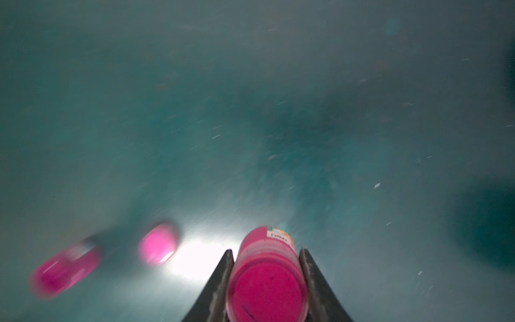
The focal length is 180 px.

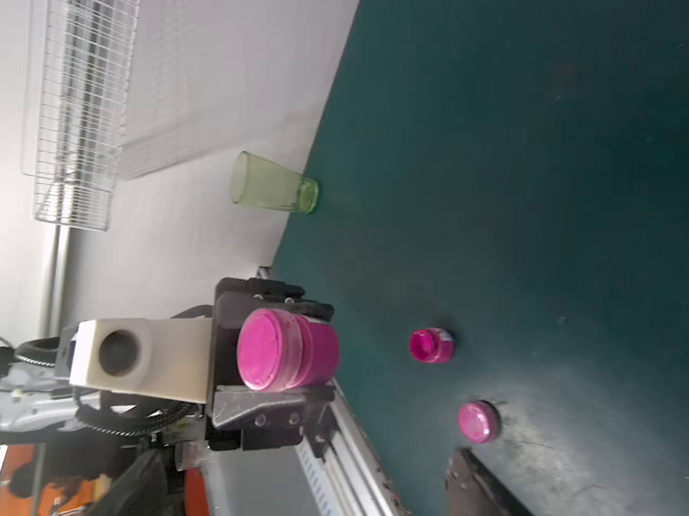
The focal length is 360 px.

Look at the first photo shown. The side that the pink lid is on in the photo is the left.
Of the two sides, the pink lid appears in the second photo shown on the right.
